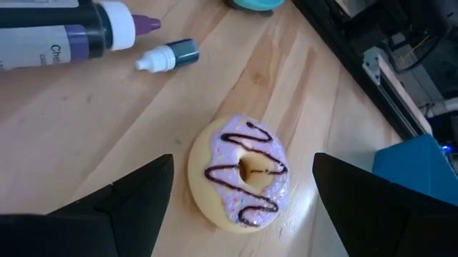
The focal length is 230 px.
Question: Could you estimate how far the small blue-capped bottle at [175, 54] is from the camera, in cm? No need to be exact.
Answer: 16 cm

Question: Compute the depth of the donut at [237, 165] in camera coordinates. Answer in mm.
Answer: 151 mm

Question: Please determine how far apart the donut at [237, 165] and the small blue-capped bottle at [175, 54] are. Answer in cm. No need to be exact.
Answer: 9 cm

